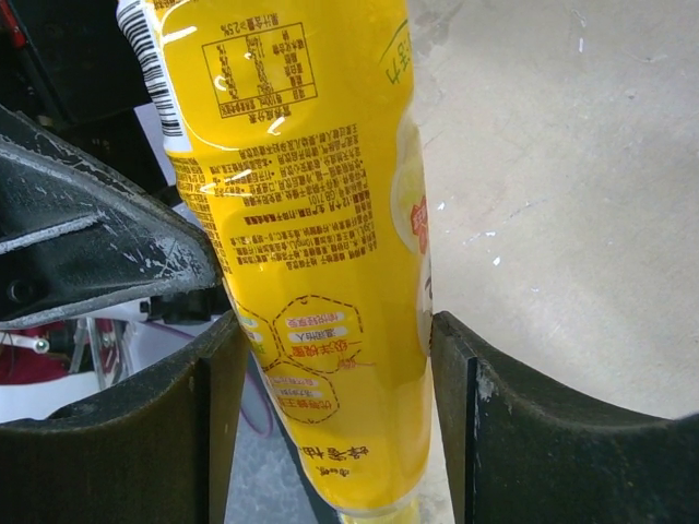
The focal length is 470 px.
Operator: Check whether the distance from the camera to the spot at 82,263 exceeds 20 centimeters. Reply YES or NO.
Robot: NO
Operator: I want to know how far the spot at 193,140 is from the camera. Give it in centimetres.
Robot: 9.3
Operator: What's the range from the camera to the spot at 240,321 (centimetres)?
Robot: 12.1
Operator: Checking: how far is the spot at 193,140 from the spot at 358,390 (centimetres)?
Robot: 7.2
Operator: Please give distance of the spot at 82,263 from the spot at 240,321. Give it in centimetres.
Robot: 5.0
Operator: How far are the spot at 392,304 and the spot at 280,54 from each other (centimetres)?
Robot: 6.0
